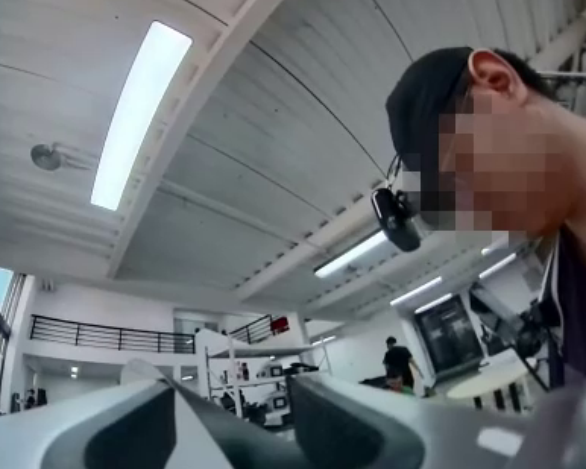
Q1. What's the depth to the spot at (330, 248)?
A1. Around 2.78 meters.

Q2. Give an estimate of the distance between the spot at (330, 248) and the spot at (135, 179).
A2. Around 2.16 meters.

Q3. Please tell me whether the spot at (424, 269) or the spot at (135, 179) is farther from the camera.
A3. The spot at (424, 269).

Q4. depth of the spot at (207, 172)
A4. Around 1.69 meters.

